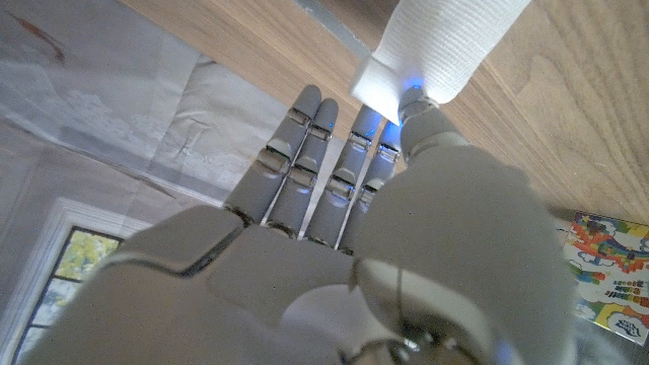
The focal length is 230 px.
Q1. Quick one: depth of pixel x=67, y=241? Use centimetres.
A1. Approximately 31.1cm.

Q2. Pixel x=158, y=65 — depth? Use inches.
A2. Approximately 13.0in.

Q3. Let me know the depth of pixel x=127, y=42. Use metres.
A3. Approximately 0.309m.

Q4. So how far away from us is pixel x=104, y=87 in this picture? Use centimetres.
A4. Approximately 30.4cm.

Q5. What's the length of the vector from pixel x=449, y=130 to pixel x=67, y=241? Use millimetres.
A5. Approximately 472mm.

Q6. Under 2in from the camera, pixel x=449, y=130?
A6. No.

